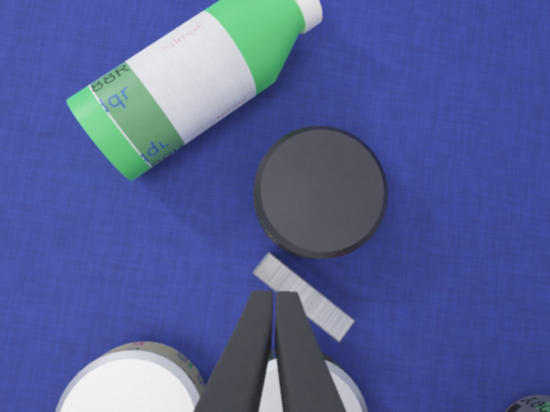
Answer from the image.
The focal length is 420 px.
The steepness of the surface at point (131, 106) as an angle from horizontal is 11 degrees.
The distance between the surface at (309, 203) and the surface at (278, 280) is 51 mm.
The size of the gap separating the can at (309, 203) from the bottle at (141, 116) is 34 mm.
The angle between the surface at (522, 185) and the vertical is 90 degrees.
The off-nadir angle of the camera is 8 degrees.
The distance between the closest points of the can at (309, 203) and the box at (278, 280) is 8 mm.
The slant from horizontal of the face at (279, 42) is 54 degrees.
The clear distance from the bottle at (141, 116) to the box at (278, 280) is 87 mm.
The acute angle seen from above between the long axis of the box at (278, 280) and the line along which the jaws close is 36 degrees.
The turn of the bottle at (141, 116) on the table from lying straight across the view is 37 degrees.
